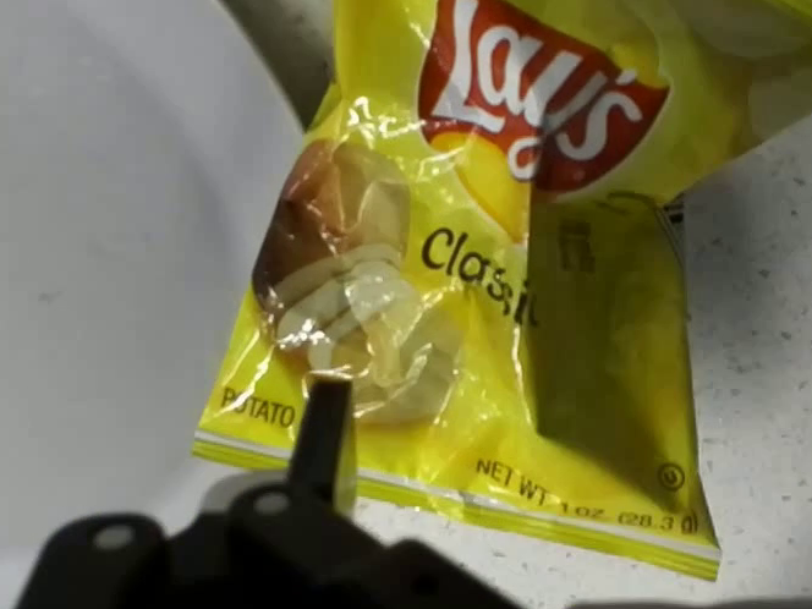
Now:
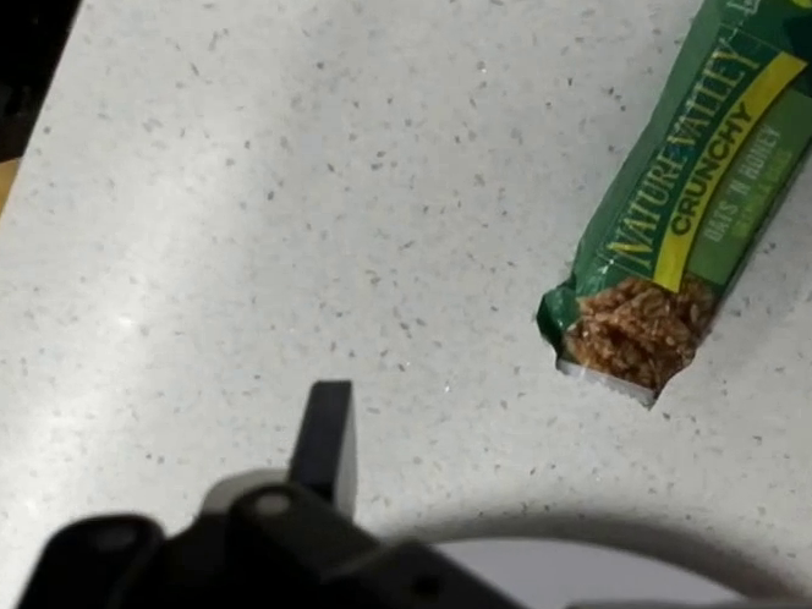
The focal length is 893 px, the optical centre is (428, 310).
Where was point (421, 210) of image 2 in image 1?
out of view
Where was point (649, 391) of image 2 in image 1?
out of view
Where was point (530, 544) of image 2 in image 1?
out of view
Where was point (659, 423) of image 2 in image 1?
out of view
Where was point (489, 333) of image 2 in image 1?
out of view
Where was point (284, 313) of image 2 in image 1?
out of view
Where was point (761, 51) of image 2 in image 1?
out of view
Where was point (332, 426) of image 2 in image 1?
on the gripper
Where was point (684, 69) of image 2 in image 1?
out of view
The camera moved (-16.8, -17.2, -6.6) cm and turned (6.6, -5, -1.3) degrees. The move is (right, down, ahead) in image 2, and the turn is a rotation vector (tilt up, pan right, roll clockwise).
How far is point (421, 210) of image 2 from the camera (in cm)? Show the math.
In image 1: out of view, so can't triangulate
Depth: about 26.8 cm
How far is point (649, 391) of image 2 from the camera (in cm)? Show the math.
In image 1: out of view, so can't triangulate
Depth: about 25.6 cm
